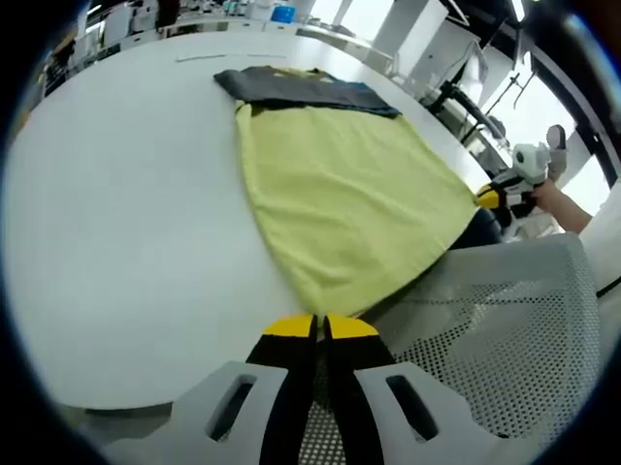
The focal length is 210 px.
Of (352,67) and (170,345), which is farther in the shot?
(352,67)

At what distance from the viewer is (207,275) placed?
11.3cm

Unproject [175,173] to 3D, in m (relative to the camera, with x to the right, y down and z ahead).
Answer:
(-0.121, -0.046, 0.139)

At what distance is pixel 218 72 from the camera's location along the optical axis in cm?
26.1

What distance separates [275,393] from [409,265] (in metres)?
0.157

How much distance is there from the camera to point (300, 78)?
0.306 meters

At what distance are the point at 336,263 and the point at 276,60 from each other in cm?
49.2

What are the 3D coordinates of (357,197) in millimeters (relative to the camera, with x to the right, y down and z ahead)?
(36, -29, 189)

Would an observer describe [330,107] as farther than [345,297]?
Yes

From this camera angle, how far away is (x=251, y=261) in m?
0.128

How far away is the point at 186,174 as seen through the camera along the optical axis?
0.466 feet

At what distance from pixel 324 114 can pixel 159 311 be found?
283 mm

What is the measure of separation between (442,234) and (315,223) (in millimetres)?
158

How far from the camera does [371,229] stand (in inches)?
6.88

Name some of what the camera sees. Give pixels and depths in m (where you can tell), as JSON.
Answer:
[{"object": "yellow garment", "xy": [341, 184], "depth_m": 0.190}, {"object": "white table", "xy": [125, 213]}]

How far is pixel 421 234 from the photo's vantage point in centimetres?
19.6

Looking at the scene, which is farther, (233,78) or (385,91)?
(385,91)

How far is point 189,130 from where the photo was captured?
0.168 meters
